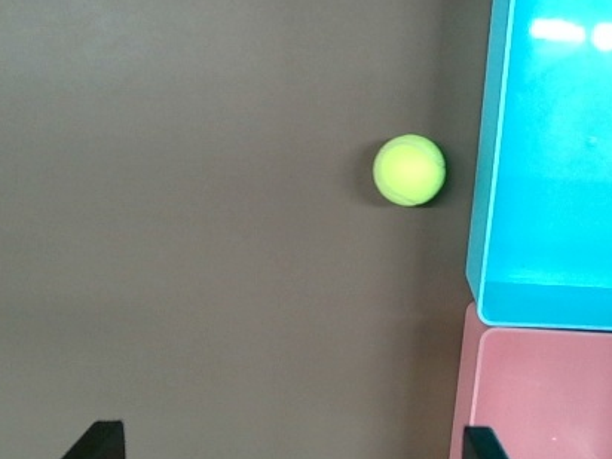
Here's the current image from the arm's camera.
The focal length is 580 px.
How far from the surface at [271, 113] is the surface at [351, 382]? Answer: approx 297 millimetres
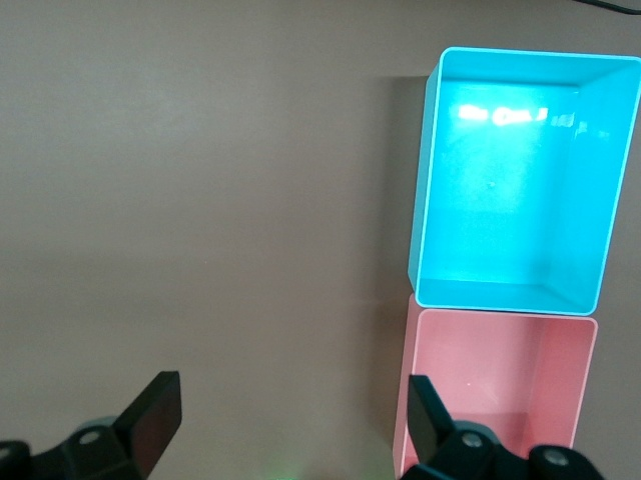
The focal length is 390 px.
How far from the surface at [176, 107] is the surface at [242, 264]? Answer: approx 250 millimetres
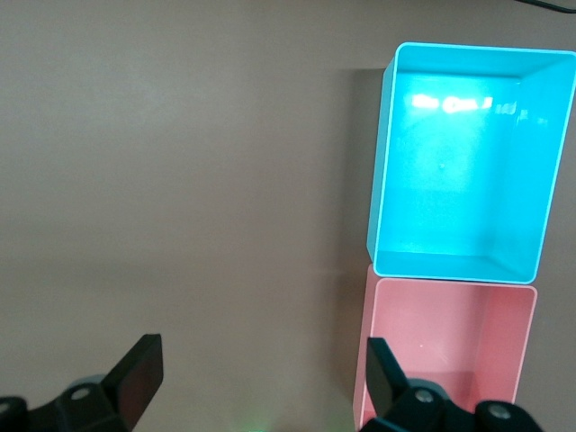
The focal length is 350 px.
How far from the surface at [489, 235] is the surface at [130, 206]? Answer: approx 618 millimetres
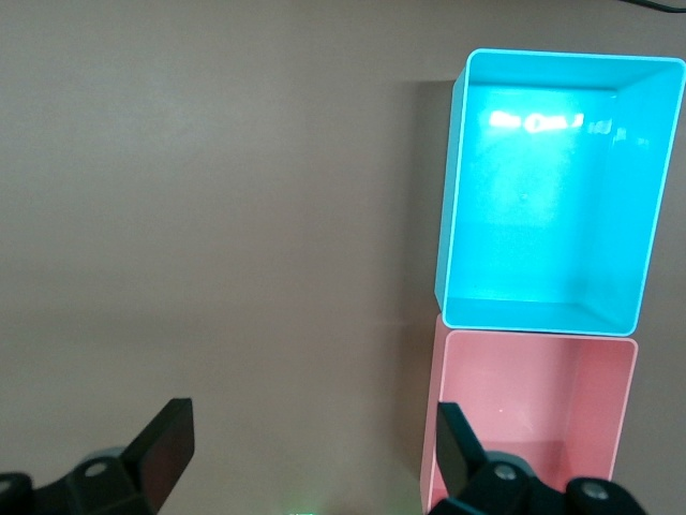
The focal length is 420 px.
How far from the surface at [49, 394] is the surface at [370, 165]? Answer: approx 607 millimetres
